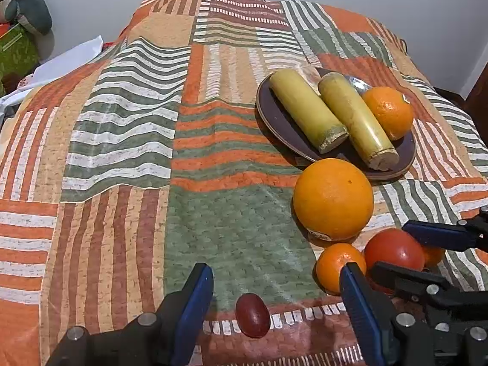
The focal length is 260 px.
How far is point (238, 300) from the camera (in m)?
0.151
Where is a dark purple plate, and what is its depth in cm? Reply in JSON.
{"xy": [275, 117], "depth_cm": 25.7}
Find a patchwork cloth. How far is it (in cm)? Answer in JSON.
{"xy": [140, 167], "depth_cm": 20.4}
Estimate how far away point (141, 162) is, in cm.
20.7
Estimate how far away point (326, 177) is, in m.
0.184
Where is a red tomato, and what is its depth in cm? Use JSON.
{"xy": [394, 246], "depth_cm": 16.4}
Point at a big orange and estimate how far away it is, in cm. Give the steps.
Location: (332, 193)
Endpoints: (301, 173), (364, 225)
Apparent span = √((364 − 301)² + (225 − 173)²) = 82 px
True span ≈ 6.0 cm
Depth = focal length × true span ÷ apparent span = 260 × 6.0 ÷ 82 = 19.0 cm
